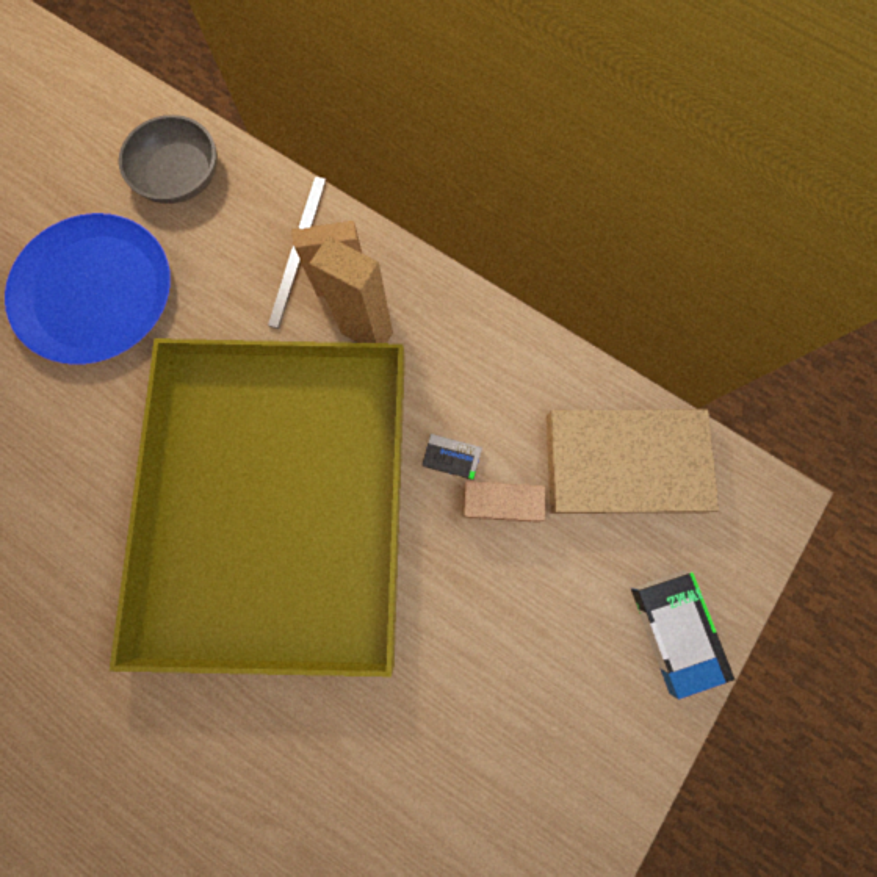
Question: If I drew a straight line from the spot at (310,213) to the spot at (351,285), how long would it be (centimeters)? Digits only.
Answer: 24

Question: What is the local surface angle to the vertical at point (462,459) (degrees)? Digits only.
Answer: 90

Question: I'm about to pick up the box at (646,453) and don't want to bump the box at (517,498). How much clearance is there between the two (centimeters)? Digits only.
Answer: 1

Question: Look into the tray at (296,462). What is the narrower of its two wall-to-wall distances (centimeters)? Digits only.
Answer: 26

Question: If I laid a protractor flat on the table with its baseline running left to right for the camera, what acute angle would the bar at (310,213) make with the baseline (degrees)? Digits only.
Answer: 77

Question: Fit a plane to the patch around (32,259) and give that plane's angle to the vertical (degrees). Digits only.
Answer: 59

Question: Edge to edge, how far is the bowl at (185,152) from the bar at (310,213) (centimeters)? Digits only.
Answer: 11

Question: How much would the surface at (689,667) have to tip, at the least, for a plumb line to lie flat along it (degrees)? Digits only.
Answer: 90

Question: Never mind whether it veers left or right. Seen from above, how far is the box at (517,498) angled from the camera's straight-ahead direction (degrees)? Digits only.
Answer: 88

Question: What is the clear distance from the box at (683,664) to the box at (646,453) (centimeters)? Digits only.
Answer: 6

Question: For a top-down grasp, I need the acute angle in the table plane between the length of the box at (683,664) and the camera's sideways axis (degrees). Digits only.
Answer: 73

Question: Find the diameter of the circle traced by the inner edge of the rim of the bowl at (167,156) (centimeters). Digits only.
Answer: 11

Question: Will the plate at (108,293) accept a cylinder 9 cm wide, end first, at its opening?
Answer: yep

